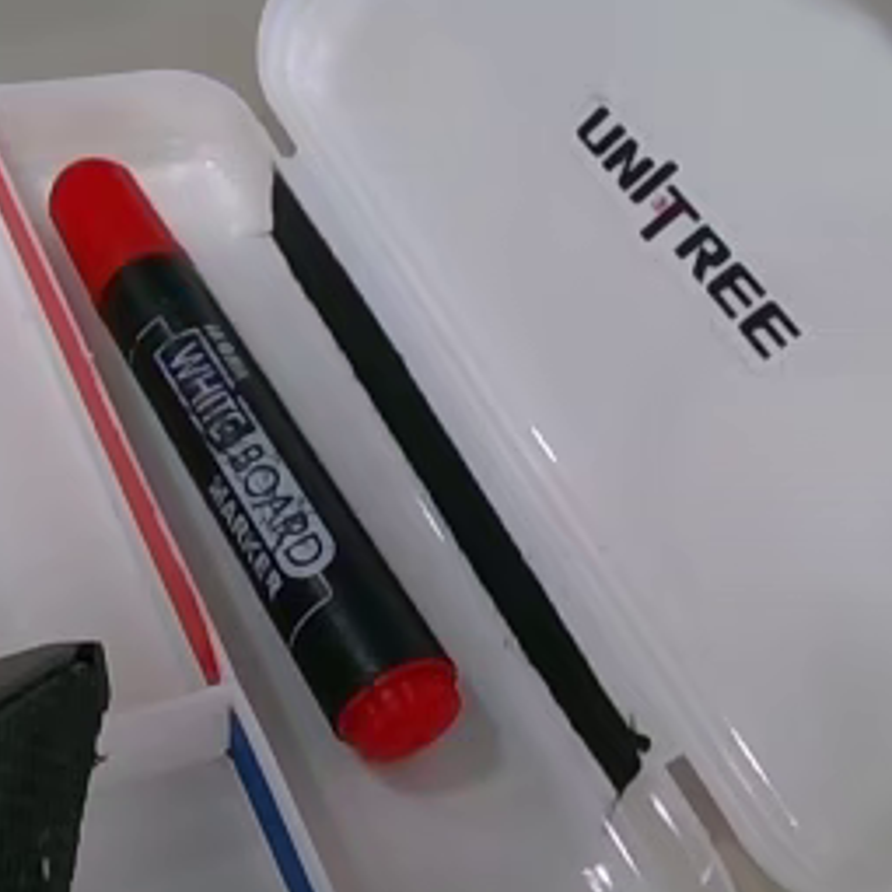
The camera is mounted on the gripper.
Which way should the wrist camera pan, right or left, to push the lid out of the image soonest?
A) right B) left
B)
After a horizontal flip (left swapped with right), which half of the image would the lid be in, right or left?
A) right B) left
B)
